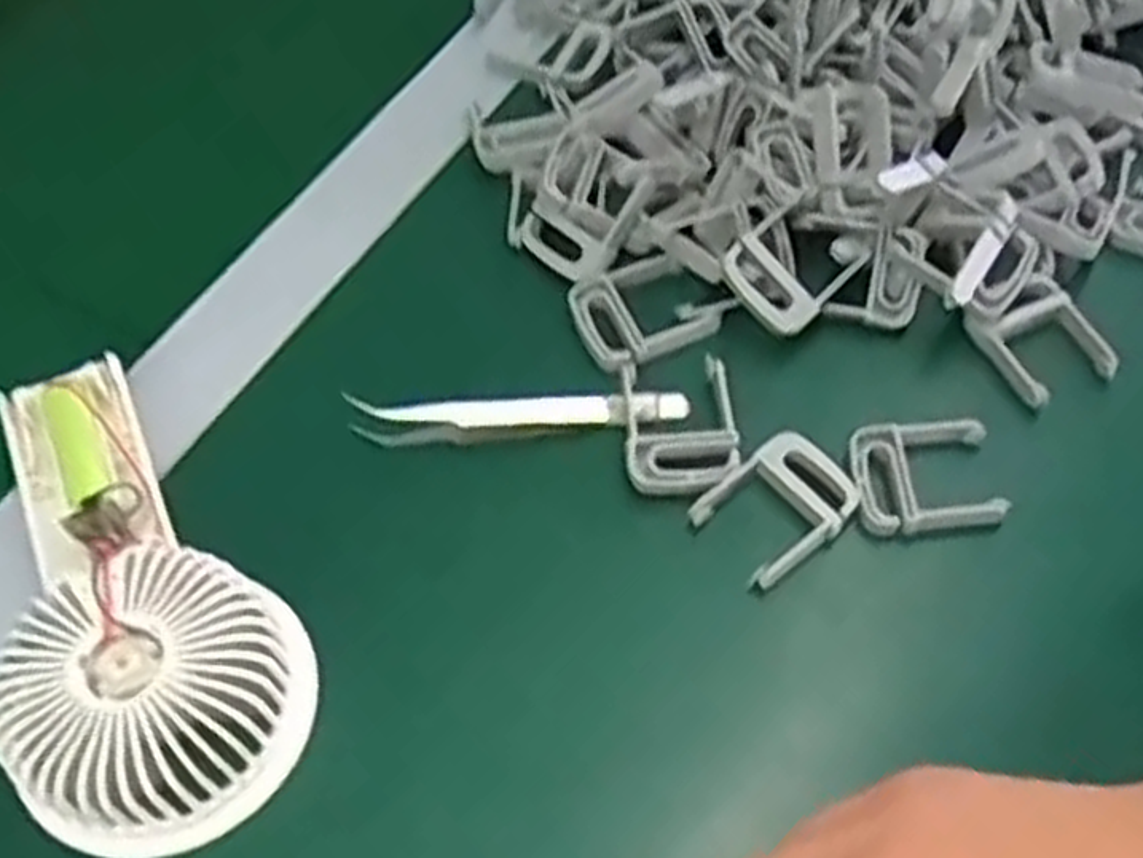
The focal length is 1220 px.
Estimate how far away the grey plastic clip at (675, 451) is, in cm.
42.2
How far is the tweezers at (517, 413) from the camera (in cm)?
42.1
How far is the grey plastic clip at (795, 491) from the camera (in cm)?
40.9
